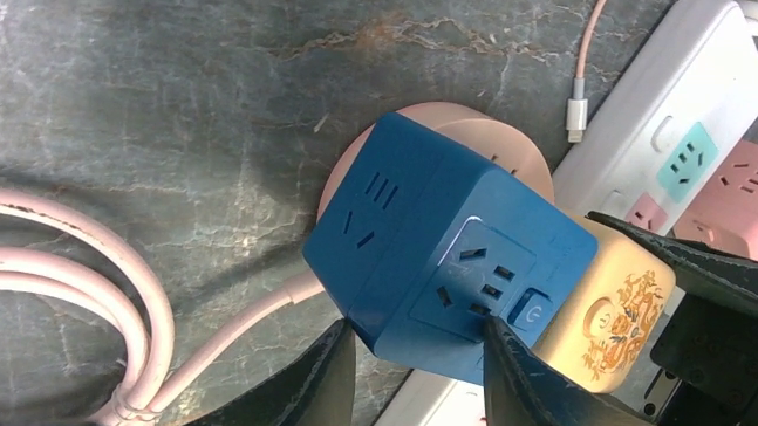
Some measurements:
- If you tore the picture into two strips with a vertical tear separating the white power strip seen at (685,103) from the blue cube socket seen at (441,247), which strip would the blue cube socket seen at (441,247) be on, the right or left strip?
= left
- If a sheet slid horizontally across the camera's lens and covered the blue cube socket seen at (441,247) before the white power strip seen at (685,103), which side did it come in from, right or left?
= left
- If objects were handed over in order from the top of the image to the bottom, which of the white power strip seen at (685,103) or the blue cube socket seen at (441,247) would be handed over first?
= the white power strip
